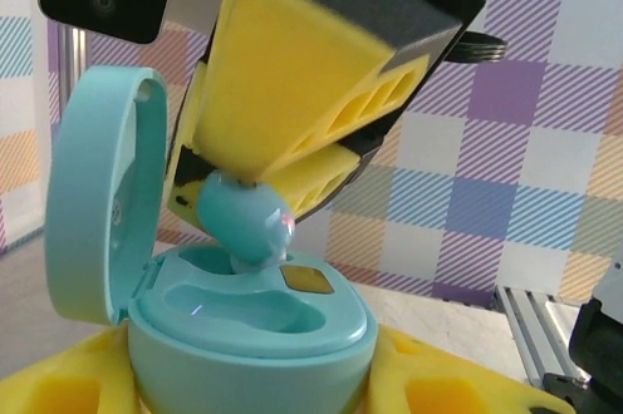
**Work out how far the open teal charging case at (250, 351) is from the lid at (99, 195). Give it in millimetres.**
~28 mm

**To pick up the teal earbud, how wide is it across, in millimetres?**
~19 mm

**The teal earbud or the open teal charging case, farther from camera?**
the teal earbud

